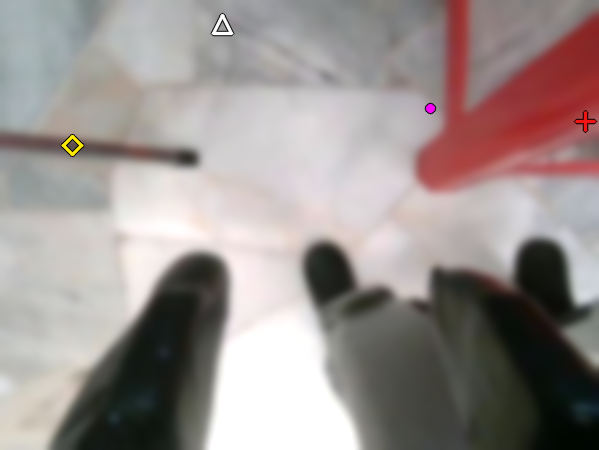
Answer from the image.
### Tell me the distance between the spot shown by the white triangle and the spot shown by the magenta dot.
34.1 centimetres

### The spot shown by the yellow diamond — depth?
49.5 centimetres

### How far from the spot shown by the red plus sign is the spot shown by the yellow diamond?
51.9 centimetres

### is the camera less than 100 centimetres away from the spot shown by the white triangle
yes

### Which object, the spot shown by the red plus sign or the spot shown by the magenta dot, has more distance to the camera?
the spot shown by the magenta dot

